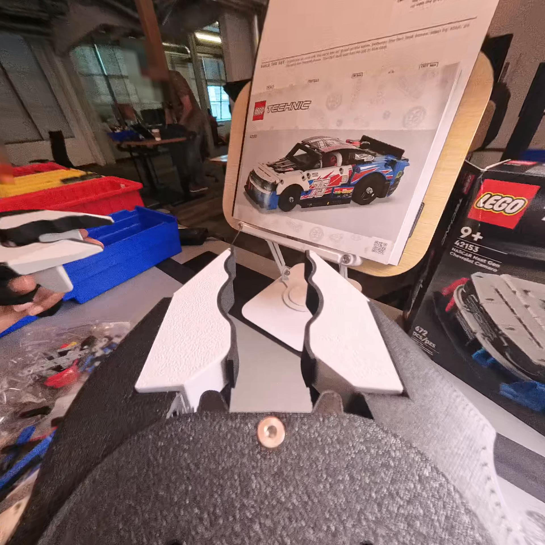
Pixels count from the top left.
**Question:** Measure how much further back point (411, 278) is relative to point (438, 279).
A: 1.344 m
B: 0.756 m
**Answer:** A

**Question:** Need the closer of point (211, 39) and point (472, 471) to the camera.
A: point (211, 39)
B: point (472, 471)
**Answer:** B

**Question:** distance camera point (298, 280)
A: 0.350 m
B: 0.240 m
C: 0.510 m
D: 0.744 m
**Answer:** C

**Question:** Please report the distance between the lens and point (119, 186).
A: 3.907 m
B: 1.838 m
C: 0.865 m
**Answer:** C

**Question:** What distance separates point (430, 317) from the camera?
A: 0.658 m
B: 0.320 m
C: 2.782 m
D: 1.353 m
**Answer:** B

